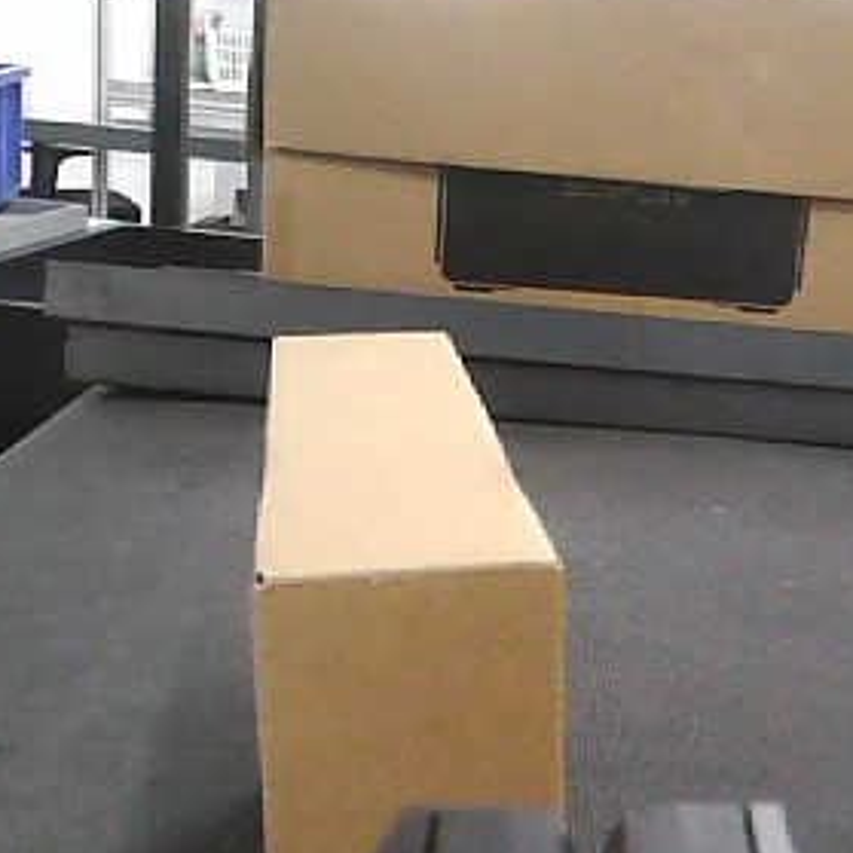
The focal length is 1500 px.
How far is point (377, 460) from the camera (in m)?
0.331
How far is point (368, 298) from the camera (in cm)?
97.3
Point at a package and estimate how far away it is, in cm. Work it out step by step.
Location: (405, 634)
Edge pixels: (255, 655), (564, 655)
Size in pixels = 564 - 255 = 309 px
Physical size ≈ 5.5 cm
Distance = focal length × physical size / size in pixels = 1500 × 5.5 / 309 = 26.7 cm
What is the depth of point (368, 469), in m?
0.325
